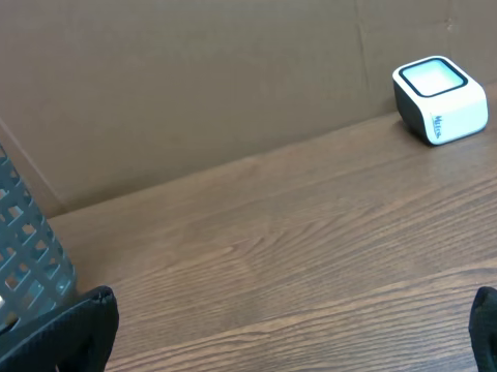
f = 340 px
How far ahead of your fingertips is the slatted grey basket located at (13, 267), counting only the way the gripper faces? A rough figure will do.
About 16 centimeters.
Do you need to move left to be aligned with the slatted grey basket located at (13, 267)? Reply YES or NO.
YES.
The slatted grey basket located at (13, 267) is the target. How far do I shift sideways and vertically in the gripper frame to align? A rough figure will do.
Left: 24 centimeters; down: 12 centimeters.
